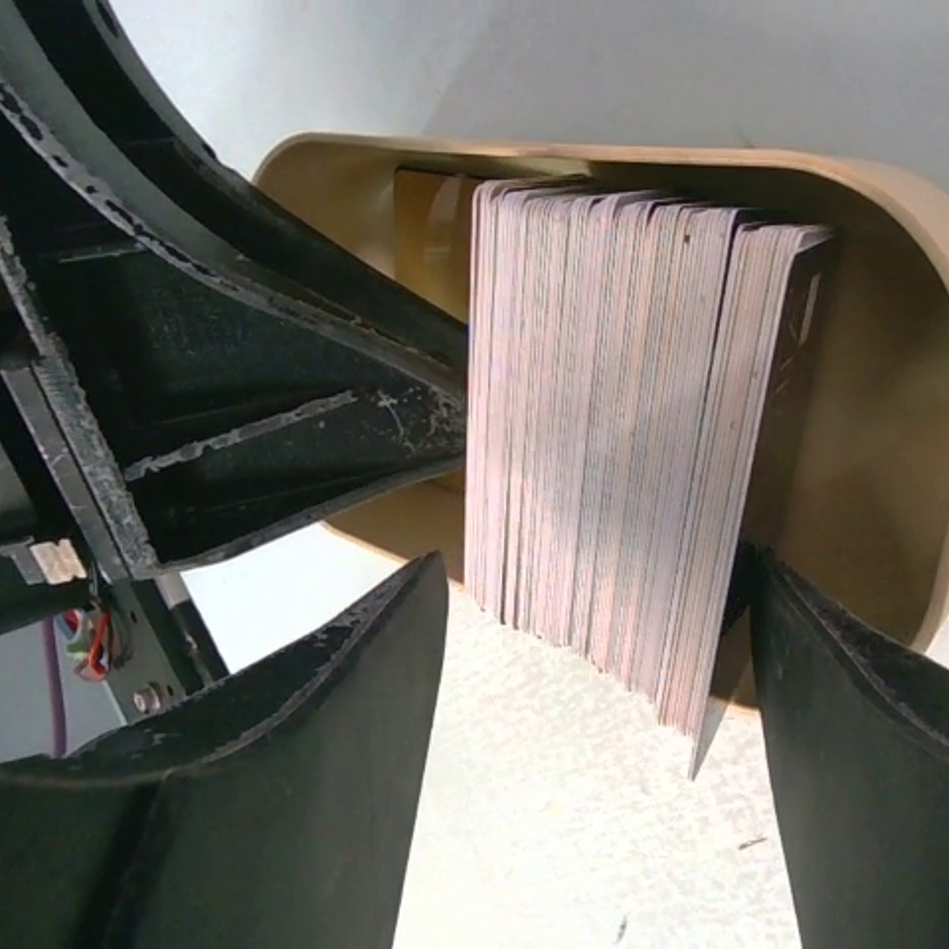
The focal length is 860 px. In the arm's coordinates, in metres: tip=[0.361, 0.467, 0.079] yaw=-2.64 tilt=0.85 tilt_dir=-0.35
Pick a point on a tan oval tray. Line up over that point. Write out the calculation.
Tan oval tray: pixel (896, 483)
Spot straight below the gripper: (601, 568)
Offset right in the image: about 0.032 m
Offset up in the image: about 0.006 m
Image right, in the arm's axes = (cos(yaw), sin(yaw)) = (cos(-2.64), sin(-2.64)) = (-0.877, -0.481)
Image up, in the arm's axes = (-sin(yaw), cos(yaw)) = (0.481, -0.877)
Move = offset right * image right + offset up * image up = 0.032 * (-0.877, -0.481) + 0.006 * (0.481, -0.877) = (-0.025, -0.021) m
Goal = tip + move = (0.361, 0.467) + (-0.025, -0.021) = (0.336, 0.446) m
Length of the move = sqrt((-0.025)^2 + (-0.021)^2) = 0.033 m
Lined up before moving (within 0.02 m)? 0.033 >= 0.02, so no
